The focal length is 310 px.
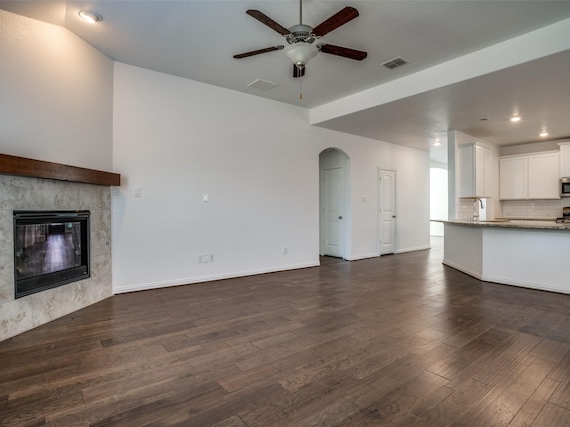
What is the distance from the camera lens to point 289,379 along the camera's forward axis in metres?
2.11

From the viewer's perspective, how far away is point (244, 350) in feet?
8.34

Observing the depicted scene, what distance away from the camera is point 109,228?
401 cm

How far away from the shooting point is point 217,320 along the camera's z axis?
3208mm

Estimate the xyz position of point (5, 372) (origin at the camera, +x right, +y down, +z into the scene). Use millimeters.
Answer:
(-2006, 1143, 2160)

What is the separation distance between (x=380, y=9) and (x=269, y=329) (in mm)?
3291

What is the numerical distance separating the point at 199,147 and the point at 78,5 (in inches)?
85.9

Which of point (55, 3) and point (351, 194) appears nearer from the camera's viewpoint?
point (55, 3)

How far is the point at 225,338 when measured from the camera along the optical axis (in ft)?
9.08

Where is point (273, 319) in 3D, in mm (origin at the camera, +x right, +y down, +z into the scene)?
(-118, 1120, 3246)

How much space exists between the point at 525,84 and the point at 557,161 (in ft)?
13.6

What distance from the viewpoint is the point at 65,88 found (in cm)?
339

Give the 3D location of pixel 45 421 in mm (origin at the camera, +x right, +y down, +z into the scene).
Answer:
(-1316, 1145, 1659)

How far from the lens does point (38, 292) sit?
3.03 metres

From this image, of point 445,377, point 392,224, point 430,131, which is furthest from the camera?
point 392,224

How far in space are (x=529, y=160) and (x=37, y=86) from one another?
9244 mm

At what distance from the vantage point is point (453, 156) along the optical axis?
21.2 feet

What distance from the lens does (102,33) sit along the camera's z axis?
3432mm

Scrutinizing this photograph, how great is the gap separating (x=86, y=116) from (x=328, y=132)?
436cm

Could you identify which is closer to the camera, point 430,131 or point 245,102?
point 245,102

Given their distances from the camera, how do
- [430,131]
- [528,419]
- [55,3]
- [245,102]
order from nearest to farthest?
[528,419] → [55,3] → [245,102] → [430,131]

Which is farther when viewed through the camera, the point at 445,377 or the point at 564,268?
the point at 564,268

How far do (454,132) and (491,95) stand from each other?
82.9 inches
